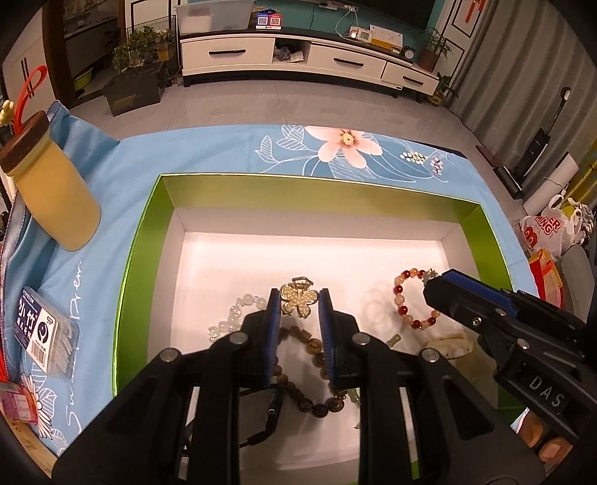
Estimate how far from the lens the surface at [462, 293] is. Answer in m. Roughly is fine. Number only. 0.10
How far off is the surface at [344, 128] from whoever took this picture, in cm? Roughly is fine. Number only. 115
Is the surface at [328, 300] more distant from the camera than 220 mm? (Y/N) N
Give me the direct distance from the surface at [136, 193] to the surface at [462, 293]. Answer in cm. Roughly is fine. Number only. 29
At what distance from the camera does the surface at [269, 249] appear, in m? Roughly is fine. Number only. 0.19
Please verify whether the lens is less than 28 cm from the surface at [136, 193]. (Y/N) Y
